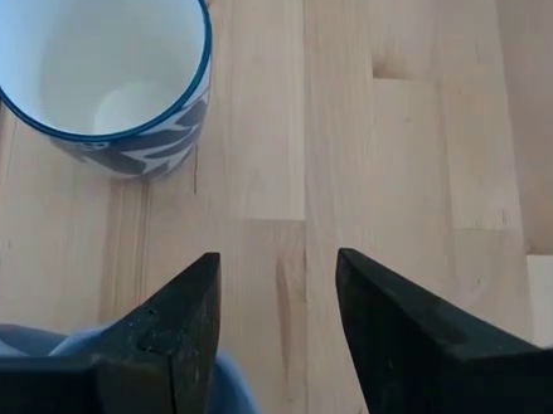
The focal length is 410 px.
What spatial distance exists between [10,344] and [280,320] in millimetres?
140

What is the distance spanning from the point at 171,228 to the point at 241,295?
0.06m

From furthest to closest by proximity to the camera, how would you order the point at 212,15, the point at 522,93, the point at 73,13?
the point at 522,93, the point at 212,15, the point at 73,13

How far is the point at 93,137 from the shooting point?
13.9cm

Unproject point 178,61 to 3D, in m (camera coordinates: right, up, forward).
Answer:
(-0.050, 0.074, 0.201)

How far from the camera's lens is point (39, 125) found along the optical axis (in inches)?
5.35

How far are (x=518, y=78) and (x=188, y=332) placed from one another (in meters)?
0.31

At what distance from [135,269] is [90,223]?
39mm

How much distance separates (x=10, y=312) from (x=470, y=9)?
1.182ft

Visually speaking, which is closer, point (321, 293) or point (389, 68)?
point (321, 293)

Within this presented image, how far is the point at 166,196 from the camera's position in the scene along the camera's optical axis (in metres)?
0.24

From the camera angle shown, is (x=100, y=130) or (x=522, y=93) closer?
(x=100, y=130)

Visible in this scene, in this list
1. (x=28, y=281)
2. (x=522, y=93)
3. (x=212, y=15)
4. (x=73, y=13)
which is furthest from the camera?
(x=522, y=93)

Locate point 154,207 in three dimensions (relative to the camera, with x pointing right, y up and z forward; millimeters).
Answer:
(-74, 0, 241)

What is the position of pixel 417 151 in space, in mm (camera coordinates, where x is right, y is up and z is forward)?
(91, 36, 274)

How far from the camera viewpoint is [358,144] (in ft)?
0.88

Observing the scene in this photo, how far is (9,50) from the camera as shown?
14.5 centimetres

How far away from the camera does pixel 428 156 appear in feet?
0.90

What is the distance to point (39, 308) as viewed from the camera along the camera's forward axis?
22.1 centimetres

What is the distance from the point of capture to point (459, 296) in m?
0.26

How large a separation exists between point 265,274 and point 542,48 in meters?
0.25

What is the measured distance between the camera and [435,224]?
0.27 metres

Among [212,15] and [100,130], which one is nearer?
[100,130]
